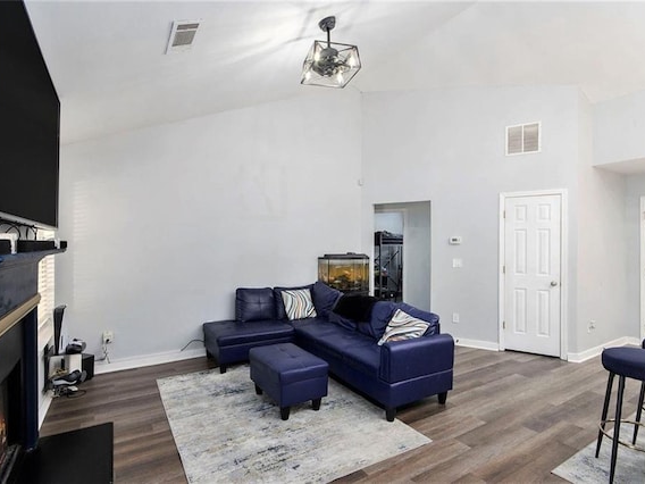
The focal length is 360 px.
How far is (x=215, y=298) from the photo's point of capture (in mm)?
4660

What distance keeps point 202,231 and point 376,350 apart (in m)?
2.66

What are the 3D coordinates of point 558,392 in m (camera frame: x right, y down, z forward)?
(2.28, 1.46, 3.54)

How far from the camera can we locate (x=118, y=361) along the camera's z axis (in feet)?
13.3

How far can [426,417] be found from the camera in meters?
3.00

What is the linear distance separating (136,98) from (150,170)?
1.39 m

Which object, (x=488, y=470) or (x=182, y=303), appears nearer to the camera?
(x=488, y=470)

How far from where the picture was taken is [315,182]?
5.53 meters

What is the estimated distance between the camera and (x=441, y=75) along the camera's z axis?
16.3ft

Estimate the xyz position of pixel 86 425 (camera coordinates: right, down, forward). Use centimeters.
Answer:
(-186, 144, 279)

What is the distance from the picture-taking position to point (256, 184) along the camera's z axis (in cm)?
500

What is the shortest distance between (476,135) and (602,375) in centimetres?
323

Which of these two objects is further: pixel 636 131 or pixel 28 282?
pixel 636 131

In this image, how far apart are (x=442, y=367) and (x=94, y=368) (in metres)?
3.63

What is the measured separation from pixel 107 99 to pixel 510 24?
3.99m

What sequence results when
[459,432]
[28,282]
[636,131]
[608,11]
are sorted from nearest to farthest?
[28,282] < [459,432] < [608,11] < [636,131]

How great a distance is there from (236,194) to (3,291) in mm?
3394

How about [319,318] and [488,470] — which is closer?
[488,470]

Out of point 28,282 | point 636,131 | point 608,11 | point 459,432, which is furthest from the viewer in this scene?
point 636,131

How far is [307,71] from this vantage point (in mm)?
2949

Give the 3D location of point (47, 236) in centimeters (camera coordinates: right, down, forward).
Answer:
(-236, -4, 303)

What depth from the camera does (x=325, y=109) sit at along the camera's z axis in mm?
5623

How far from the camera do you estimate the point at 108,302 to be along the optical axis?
403cm
